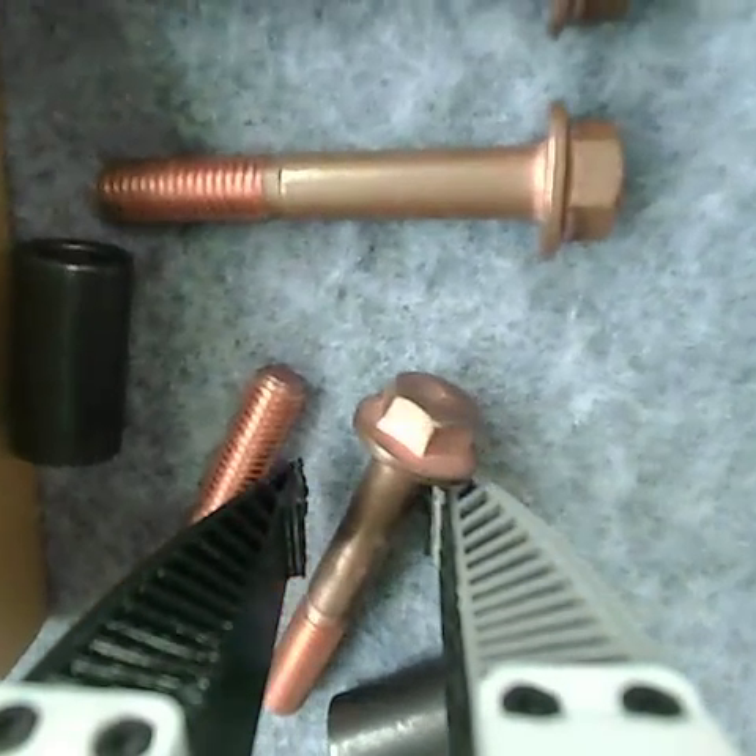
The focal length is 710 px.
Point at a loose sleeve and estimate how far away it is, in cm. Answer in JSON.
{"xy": [71, 352], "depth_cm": 11.1}
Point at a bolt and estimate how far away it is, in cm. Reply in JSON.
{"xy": [378, 522], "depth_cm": 12.0}
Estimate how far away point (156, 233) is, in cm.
11.7
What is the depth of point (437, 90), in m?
0.10
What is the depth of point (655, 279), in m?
0.11
